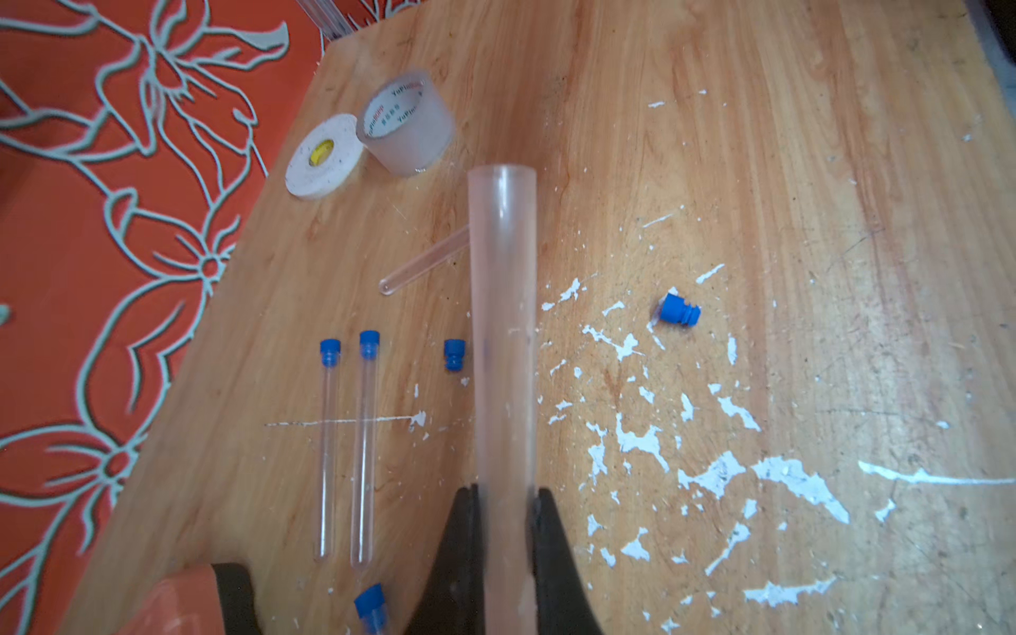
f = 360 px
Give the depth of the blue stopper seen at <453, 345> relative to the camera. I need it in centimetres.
26.2 cm

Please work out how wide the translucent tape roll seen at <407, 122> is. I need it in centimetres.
8.6 cm

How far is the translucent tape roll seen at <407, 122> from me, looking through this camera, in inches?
13.5 in

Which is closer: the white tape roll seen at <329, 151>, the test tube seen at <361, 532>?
the test tube

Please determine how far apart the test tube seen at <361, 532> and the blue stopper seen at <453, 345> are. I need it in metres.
0.138 m

